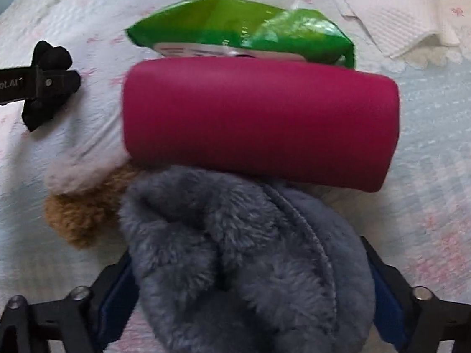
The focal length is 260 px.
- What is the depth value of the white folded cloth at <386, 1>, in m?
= 0.143
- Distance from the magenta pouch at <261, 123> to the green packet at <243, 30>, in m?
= 0.044
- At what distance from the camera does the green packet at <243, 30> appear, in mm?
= 90
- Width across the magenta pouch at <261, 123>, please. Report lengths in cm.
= 3.6
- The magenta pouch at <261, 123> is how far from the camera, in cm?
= 7.3
